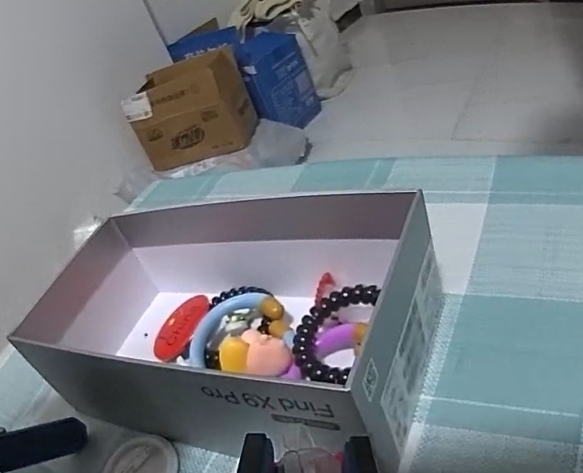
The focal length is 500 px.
### Along the viewing direction, how far away is the spot at pixel (440,388)? Round it.
19 centimetres

### How far from the spot at pixel (440,388) is the spot at pixel (2,320)? Round it.
105 centimetres

### What is the true 3D distance from the spot at pixel (109,198) to the spot at pixel (495,124)? Round it.
99 centimetres

### Say the depth of the spot at pixel (109,198). Round it.
122 centimetres

### Give me the range from the camera to the spot at pixel (2,320). Round it.
97 centimetres

### From the camera's point of view, is the spot at pixel (396,151) more than 230 centimetres away? Reply YES or NO.
NO

